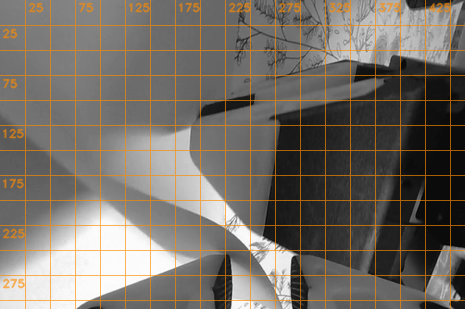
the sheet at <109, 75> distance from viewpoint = 94 millimeters
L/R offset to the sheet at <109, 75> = 44 millimeters left
